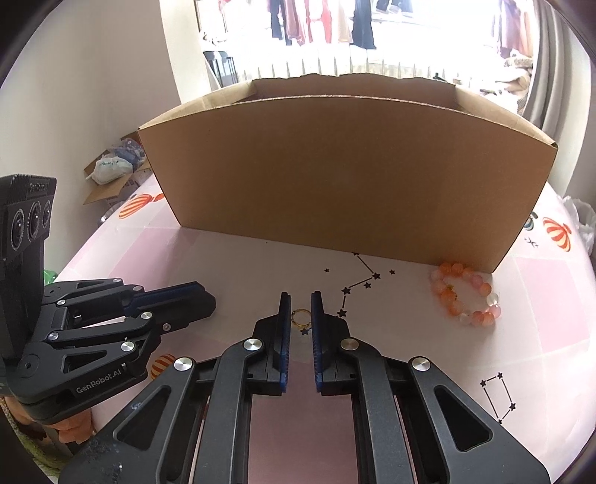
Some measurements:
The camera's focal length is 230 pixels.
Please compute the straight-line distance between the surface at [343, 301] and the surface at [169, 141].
It's about 0.166 meters.
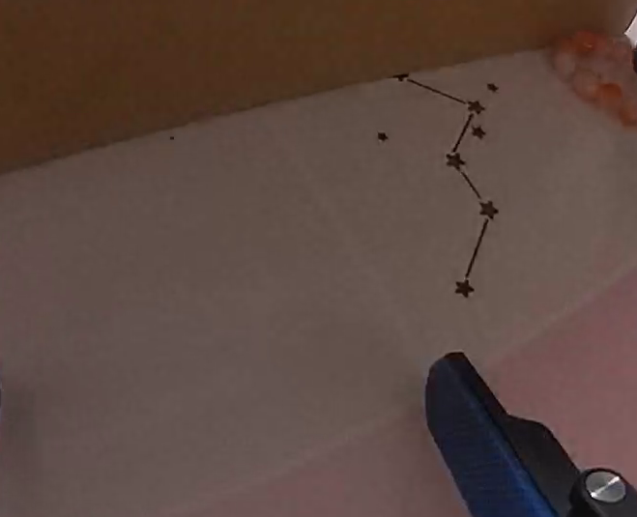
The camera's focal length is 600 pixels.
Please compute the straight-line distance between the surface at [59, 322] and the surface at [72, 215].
It's about 0.028 meters.
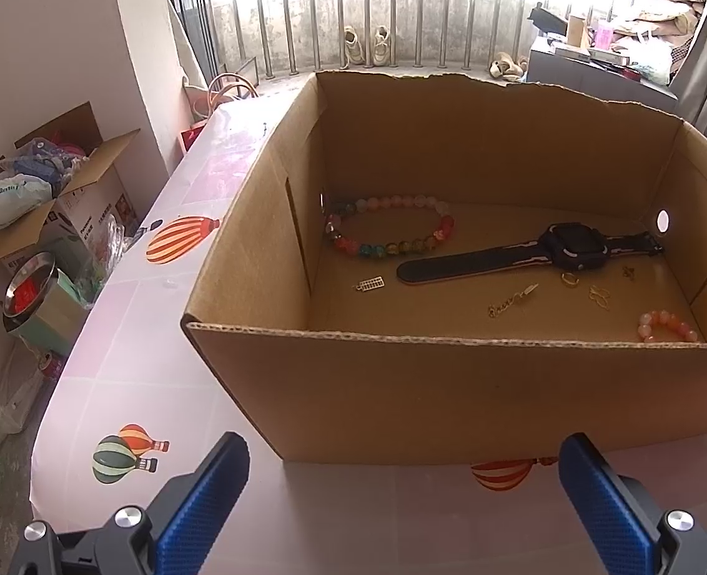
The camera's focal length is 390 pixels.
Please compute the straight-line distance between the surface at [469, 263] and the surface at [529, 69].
It's about 1.200 meters.
